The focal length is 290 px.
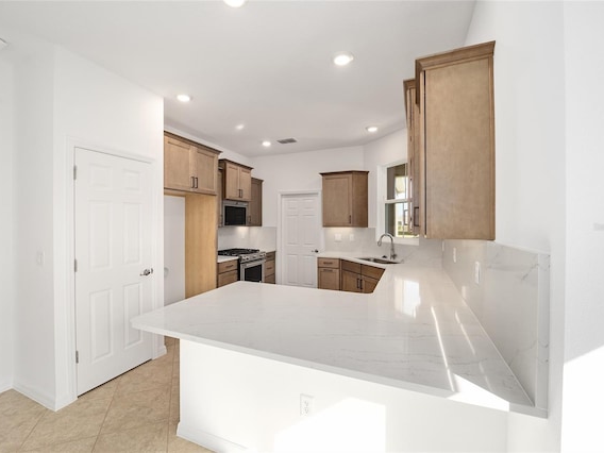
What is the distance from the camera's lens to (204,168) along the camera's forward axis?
12.2 ft

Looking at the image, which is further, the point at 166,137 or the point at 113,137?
the point at 166,137

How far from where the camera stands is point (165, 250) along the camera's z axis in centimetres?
380

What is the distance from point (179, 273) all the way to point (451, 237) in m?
3.62

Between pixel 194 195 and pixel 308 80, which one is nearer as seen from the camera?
pixel 308 80

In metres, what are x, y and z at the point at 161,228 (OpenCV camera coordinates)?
(-1.45, 0.02, 2.92)

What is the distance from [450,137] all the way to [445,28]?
3.68ft

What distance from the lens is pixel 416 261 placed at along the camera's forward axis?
4.06 metres

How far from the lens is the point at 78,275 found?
87.1 inches

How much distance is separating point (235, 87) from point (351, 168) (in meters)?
2.79

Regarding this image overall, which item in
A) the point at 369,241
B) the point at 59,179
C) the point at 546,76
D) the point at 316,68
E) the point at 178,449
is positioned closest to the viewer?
the point at 546,76

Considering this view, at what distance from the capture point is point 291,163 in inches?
218

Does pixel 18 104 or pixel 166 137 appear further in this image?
pixel 166 137

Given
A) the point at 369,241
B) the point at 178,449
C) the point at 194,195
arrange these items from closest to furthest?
the point at 178,449, the point at 194,195, the point at 369,241

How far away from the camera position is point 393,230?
456cm

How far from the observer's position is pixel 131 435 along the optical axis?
72.3 inches

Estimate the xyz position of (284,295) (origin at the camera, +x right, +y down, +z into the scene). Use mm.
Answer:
(-129, 485, 2043)

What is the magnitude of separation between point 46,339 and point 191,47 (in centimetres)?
247

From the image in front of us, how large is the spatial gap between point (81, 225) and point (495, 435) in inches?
112

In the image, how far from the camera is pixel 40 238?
2.15 meters

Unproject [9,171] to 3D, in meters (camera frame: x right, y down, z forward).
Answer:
(-2.42, -0.45, 2.30)

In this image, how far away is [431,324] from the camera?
1.52 m

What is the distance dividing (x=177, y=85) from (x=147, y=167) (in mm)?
829
